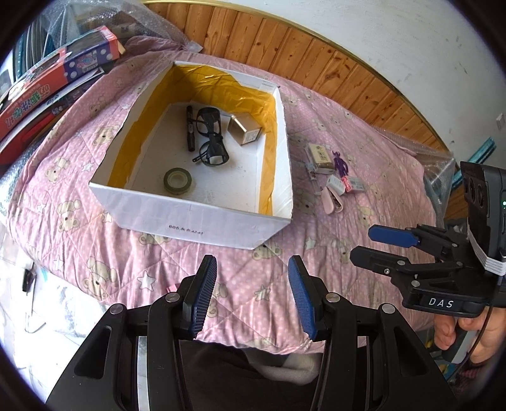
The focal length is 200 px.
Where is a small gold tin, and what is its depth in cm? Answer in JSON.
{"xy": [245, 130], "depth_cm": 35.3}
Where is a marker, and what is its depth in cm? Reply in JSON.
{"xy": [190, 128], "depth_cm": 35.2}
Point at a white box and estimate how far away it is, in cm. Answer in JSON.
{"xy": [202, 218], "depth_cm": 20.4}
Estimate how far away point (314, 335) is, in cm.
6.3
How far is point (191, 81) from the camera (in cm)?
32.9
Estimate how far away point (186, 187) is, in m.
0.303
